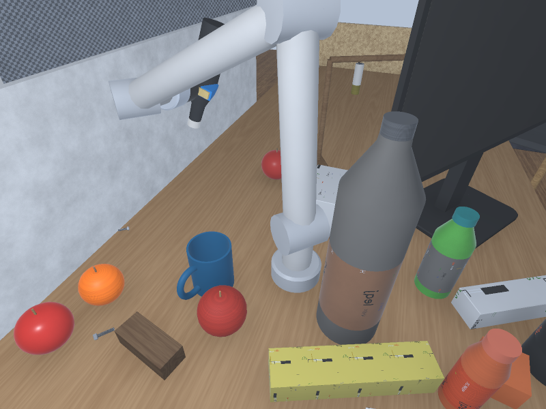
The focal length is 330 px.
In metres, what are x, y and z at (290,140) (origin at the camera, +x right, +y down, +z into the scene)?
(0.021, -0.078, 0.395)

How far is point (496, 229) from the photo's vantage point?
0.63 meters

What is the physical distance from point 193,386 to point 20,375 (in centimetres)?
21.8

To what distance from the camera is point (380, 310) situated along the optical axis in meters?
0.41

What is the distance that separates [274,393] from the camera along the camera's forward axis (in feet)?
1.23

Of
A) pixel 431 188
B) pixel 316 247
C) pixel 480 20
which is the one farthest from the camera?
pixel 431 188

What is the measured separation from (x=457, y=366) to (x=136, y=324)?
1.292 ft

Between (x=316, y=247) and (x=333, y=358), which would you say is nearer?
(x=333, y=358)

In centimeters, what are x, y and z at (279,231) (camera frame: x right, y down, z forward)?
(0.9, 3.9, 46.8)

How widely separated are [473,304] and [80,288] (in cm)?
55.7

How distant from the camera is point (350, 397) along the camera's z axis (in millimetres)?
395

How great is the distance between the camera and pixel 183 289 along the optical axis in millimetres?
455

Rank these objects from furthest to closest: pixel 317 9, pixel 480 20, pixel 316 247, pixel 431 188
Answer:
pixel 431 188 → pixel 316 247 → pixel 480 20 → pixel 317 9

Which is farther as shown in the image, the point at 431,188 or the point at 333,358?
the point at 431,188

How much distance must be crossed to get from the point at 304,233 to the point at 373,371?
0.19 metres

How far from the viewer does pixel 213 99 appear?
1.34 meters

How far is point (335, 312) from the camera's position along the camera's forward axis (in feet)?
1.37

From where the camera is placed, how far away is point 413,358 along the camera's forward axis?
0.40 meters

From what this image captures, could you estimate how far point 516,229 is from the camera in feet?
2.13

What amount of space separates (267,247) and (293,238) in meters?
0.16

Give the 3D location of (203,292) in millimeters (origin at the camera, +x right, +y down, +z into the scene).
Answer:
(-107, 135, 499)

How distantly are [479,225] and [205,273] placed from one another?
20.96 inches

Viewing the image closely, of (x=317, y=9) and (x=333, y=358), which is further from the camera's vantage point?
(x=333, y=358)
